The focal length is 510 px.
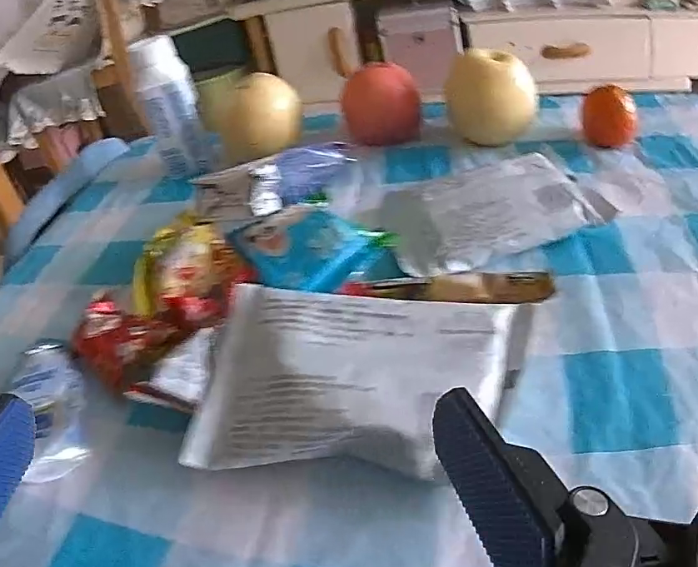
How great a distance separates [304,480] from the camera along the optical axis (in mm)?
214

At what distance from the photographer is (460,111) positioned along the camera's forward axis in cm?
39.5

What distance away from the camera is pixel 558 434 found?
21.1 cm

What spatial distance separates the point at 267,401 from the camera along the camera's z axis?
8.15 inches

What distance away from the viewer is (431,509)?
0.196m

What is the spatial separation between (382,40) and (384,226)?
1.091 m

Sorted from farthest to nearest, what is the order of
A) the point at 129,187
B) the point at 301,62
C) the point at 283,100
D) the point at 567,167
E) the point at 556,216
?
1. the point at 301,62
2. the point at 129,187
3. the point at 283,100
4. the point at 567,167
5. the point at 556,216

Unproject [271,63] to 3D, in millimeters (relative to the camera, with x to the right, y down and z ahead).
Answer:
(-207, -643, 1394)

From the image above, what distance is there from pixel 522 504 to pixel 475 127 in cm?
36.1

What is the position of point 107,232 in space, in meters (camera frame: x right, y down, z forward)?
(-0.211, -0.044, 0.413)

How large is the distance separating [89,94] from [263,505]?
1421 mm

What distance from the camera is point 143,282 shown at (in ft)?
1.000

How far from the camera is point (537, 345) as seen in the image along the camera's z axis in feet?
0.819

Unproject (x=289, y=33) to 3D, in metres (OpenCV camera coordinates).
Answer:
(-0.142, -0.691, 1.299)

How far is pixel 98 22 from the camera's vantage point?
1195 millimetres

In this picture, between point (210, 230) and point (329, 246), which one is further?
point (210, 230)

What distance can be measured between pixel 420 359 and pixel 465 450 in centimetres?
11.2

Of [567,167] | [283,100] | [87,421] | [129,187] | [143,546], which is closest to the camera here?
[143,546]

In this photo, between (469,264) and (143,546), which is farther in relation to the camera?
(469,264)

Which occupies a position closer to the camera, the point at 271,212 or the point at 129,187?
the point at 271,212

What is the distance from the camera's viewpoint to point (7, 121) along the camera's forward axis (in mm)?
1256

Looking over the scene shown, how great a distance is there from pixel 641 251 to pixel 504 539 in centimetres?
26.1

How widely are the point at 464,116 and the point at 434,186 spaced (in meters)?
0.096
